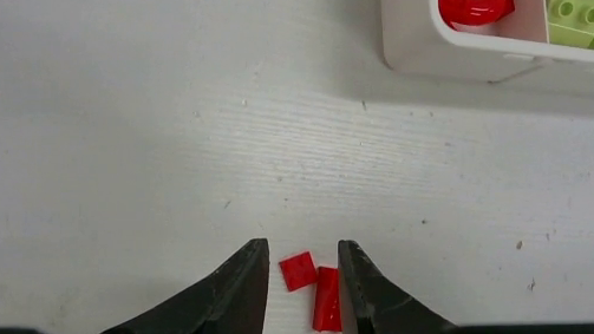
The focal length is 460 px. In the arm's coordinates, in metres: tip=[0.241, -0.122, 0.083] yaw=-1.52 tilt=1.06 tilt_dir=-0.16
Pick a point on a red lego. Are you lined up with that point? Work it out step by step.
Red lego: pixel (299, 274)
Where the gripper would land if lowered vertically: (257, 253)
Offset right in the picture: about 0.019 m
Offset up in the picture: about -0.011 m
Picture right, in the arm's axes = (cos(yaw), sin(yaw)) = (cos(-1.52), sin(-1.52)) = (0.051, -0.999)
Picture up, in the arm's axes = (-sin(yaw), cos(yaw)) = (0.999, 0.051)
Move = offset right * picture right + offset up * picture up = 0.019 * (0.051, -0.999) + (-0.011) * (0.999, 0.051) = (-0.010, -0.020) m
New position = tip + move = (0.241, -0.122) + (-0.010, -0.020) = (0.231, -0.142) m
Distance to move = sqrt((-0.010)^2 + (-0.020)^2) = 0.022 m
Lined up (within 0.02 m)? 0.022 >= 0.02, so no
